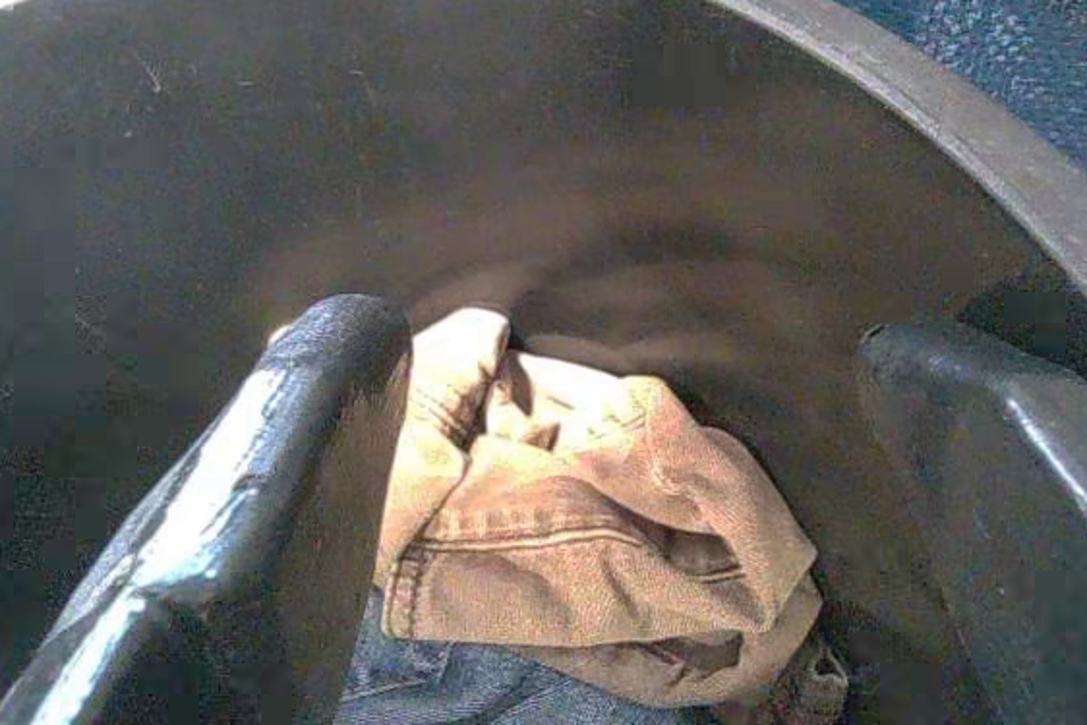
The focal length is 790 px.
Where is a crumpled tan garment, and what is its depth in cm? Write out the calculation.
Position in the image: (590, 532)
Edges: (584, 681), (665, 382)
Size in pixels = √((665 - 584)² + (681 - 382)²) = 310 px
Actual size ≈ 8.1 cm
Depth = focal length × actual size / size in pixels = 790 × 8.1 / 310 = 20.6 cm
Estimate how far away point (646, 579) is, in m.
0.20
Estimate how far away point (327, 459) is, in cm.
6.7
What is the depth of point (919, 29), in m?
0.18
